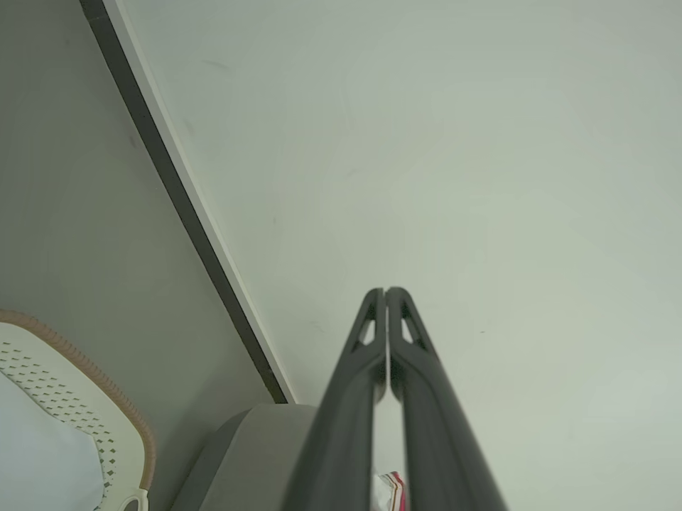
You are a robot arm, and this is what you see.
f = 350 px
- Tell me how far into the scene point <34, 235> sits, measured from the camera.
- 19.4 inches.
- Does point <310, 172> appear closer to the camera than point <585, 473> in this picture? (Y/N)
- Y.
- Any idea how far point <585, 473> is from point <361, 282>?
- 38.4 inches.
- In this image, is point <96, 18> over 60 inches away from the camera? (Y/N)
- N.
- Estimate the real-world distance between point <407, 77> and point <310, 172>.
- 9.1 inches.
- Can you tell if point <361, 282> is closer to the camera than point <407, 77>? (Y/N)
- N.
